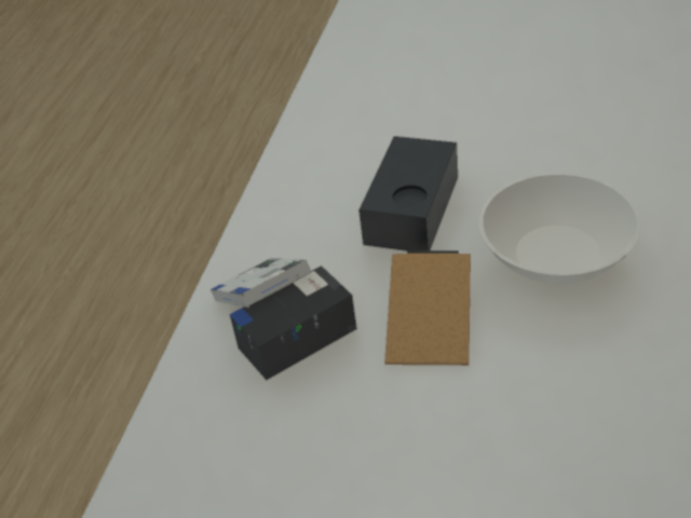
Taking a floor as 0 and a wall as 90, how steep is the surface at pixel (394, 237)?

About 90°.

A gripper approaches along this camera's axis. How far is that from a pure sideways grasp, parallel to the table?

About 42°.

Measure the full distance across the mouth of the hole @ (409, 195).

About 1 in.

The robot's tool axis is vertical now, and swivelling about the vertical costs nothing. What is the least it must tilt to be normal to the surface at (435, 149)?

About 0°.

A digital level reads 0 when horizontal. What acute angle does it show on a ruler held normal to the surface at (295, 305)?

About 90°.

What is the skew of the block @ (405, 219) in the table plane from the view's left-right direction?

About 72°.

